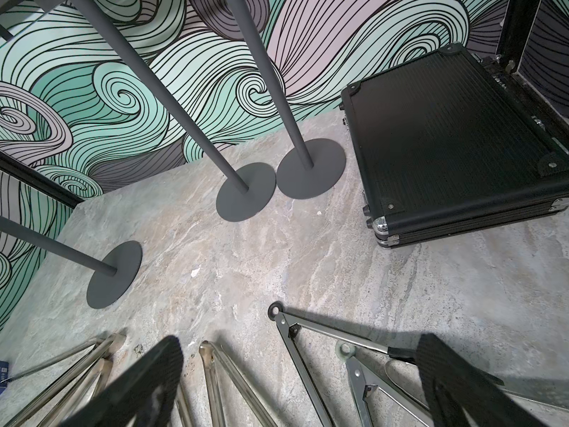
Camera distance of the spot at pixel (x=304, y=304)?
13.1in.

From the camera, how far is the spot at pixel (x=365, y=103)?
16.1in.

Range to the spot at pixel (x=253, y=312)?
14.0in.

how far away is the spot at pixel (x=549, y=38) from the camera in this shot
13.8in.

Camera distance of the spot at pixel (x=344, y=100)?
17.0in.

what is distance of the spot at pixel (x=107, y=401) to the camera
2.6in.

